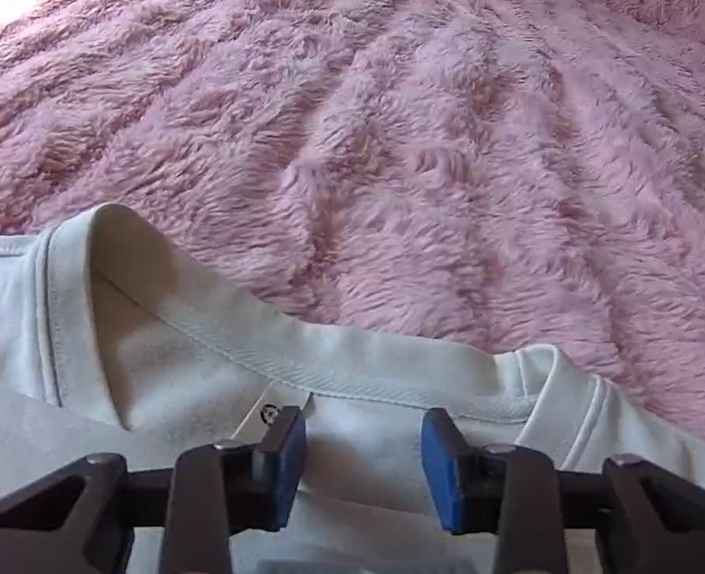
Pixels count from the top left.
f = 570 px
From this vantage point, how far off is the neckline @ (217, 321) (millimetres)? 197 millimetres
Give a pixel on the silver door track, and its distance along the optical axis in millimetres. can't see any silver door track
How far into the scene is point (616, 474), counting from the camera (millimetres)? 80 millimetres
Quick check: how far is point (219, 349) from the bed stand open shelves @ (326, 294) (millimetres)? not in the image
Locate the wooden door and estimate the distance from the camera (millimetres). wooden door not visible
